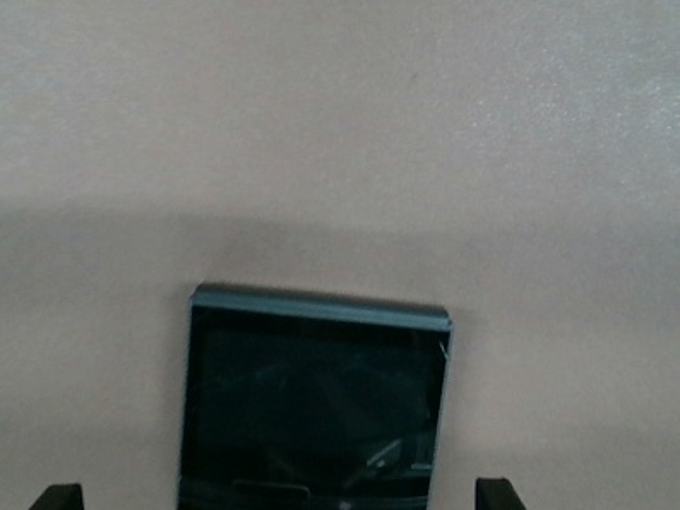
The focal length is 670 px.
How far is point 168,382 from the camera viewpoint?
0.200m

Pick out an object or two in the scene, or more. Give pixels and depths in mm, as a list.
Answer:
- black phone (312, 430): 189 mm

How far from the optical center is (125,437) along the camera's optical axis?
20.3 cm

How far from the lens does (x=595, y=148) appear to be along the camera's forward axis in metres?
0.191

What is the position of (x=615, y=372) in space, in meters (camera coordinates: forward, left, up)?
(0.199, -0.082, -0.035)

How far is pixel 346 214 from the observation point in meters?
0.194

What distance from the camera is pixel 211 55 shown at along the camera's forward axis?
0.188 metres

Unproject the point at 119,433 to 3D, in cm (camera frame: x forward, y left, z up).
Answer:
(20.2, 6.8, -5.5)

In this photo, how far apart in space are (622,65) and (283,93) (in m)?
0.096

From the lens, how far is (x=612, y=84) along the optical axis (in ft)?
0.618

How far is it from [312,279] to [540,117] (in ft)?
0.264

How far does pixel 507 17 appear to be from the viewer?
7.34 inches

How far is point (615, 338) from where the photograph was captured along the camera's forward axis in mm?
198

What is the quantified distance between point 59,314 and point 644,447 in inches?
7.16

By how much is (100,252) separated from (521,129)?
0.128m
